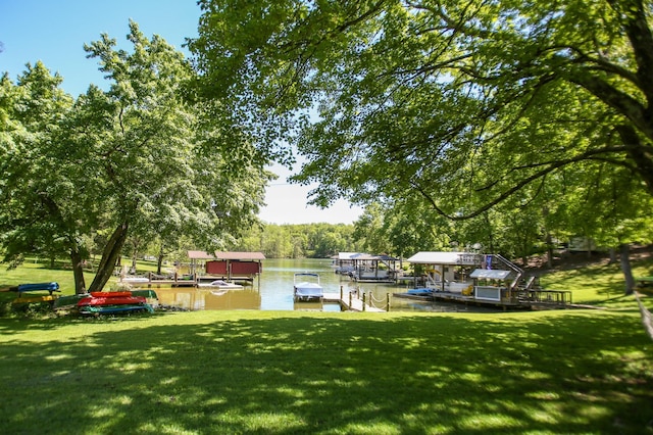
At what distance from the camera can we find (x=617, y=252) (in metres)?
34.4

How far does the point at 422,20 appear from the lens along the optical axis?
850 centimetres

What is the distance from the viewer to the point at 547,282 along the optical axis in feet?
105

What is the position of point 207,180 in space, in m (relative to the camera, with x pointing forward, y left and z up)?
(15.42, 4.96, 1.55)

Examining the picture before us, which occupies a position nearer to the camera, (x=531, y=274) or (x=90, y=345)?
(x=90, y=345)

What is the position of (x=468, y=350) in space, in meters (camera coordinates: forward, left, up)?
(7.10, -2.74, -2.56)

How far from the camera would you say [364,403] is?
4434mm

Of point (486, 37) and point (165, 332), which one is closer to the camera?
point (486, 37)

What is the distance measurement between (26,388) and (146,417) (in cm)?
224

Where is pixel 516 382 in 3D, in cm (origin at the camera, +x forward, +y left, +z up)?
(527, -271, -235)

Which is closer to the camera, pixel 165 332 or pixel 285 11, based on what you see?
pixel 285 11

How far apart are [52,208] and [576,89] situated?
57.7 ft

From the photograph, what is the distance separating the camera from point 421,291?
33.8 meters

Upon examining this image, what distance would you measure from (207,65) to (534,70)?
635 centimetres

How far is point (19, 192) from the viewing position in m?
13.4

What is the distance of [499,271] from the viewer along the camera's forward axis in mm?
26594

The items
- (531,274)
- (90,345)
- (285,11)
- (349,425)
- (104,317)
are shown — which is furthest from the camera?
(531,274)

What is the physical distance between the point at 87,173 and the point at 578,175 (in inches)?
648

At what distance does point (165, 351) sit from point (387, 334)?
4.92 m

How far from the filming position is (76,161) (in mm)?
13031

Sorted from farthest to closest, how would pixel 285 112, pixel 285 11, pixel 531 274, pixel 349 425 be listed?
1. pixel 531 274
2. pixel 285 112
3. pixel 285 11
4. pixel 349 425

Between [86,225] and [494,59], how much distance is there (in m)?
15.3

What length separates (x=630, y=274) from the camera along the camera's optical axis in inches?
864
